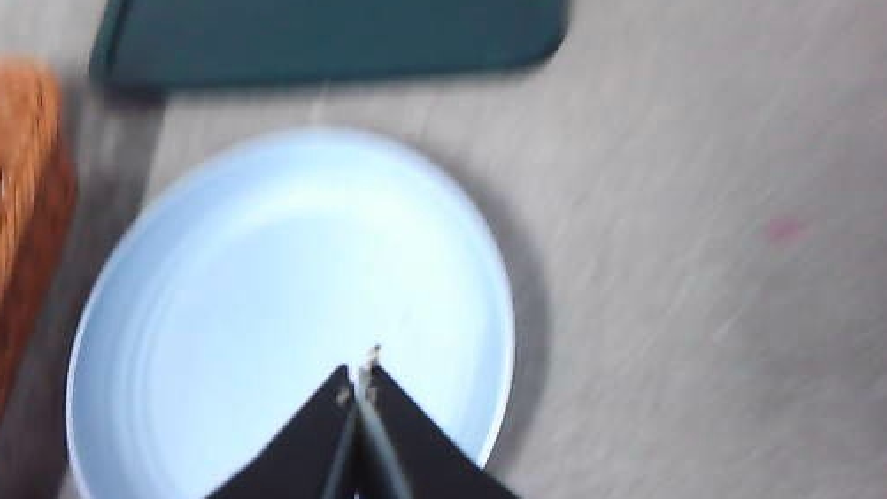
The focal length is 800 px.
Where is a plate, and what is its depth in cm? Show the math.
Position in the image: (241, 269)
Edge pixels: (69, 363), (507, 273)
Size in pixels = √((507 - 69)² + (363 - 273)²) = 447 px
Actual size ≈ 19.3 cm
Distance from the camera = focal length · actual size / size in pixels = 800 · 19.3 / 447 = 34.5 cm
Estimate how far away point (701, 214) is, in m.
0.309
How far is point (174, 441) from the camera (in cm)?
35.4
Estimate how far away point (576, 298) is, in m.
0.316
